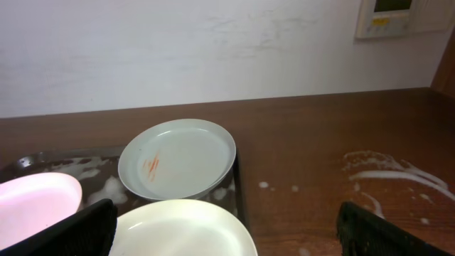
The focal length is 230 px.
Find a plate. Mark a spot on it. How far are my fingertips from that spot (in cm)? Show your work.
Where the fingertips would meet: at (224, 212), depth ≈ 9.5 cm
Plate: at (175, 162), depth ≈ 38.5 cm
Forward = object depth - fingertip depth = 38.5 - 9.5 = 29.0 cm
Right of the fingertips ≈ -8.2 cm
Down from the fingertips ≈ 2.4 cm
Distance = √(forward² + right² + down²) = √(29.0² + (-8.2)² + 2.4²) = 30.2 cm
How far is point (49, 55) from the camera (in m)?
0.555
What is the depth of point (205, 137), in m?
0.430
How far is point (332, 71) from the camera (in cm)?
59.7
